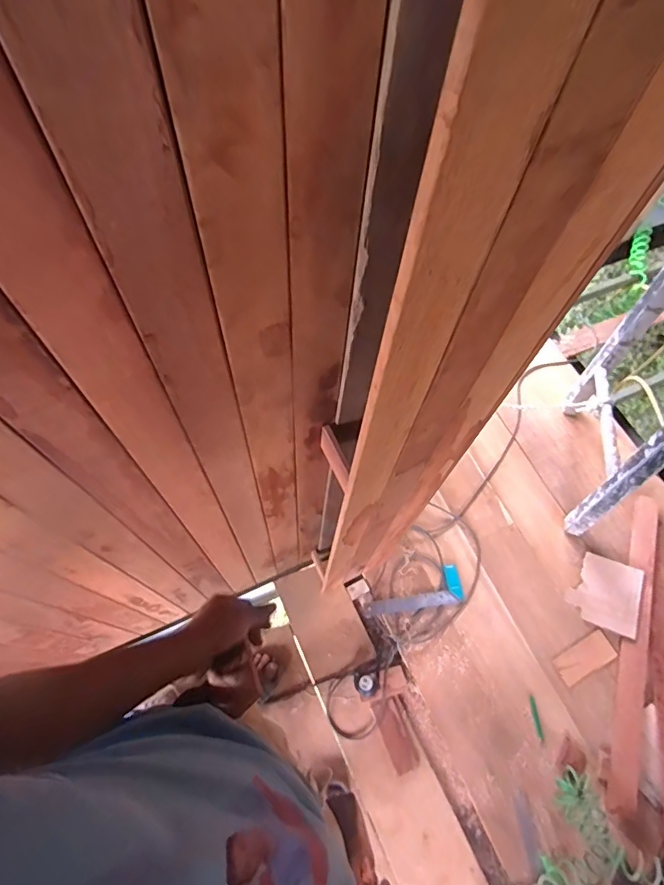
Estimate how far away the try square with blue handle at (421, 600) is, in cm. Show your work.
Opposite edges: (366, 610), (462, 585)
Real size ≈ 30.2 cm
Size in the image = √((462 − 366)² + (610 − 585)²) = 99 px
Focal length ≈ 480 px
Depth = focal length × real size ÷ size in the image = 480 × 30.2 ÷ 99 = 146.4 cm
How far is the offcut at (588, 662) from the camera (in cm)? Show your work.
Opposite edges: (559, 675), (609, 642)
Real size ≈ 17.8 cm
Size in the image = √((609 − 559)² + (675 − 642)²) = 60 px
Depth = focal length × real size ÷ size in the image = 480 × 17.8 ÷ 60 = 142.4 cm
